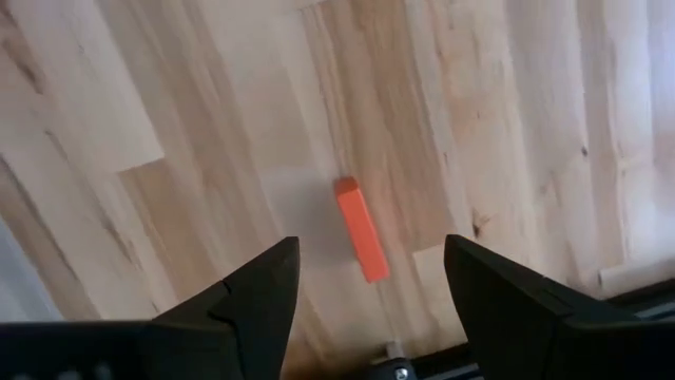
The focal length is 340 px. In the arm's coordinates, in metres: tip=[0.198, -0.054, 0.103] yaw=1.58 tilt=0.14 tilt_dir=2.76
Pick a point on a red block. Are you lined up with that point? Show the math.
Red block: at (360, 229)
Where the gripper would land: (354, 186)
Gap right in the image ≈ 0.004 m
Gap up in the image ≈ -0.026 m
Image right, in the arm's axes = (cos(yaw), sin(yaw)) = (cos(1.58), sin(1.58)) = (-0.009, 1.000)
Image up, in the arm's axes = (-sin(yaw), cos(yaw)) = (-1.000, -0.009)
Move = gap right × image right + gap up × image up = 0.004 × (-0.009, 1.000) + (-0.026) × (-1.000, -0.009) = (0.026, 0.004) m
Goal = tip + move = (0.198, -0.054) + (0.026, 0.004) = (0.224, -0.050) m
Length of the move = √(0.026² + 0.004²) = 0.026 m
Lined up (within 0.02 m)? 0.026 ≥ 0.02, so no
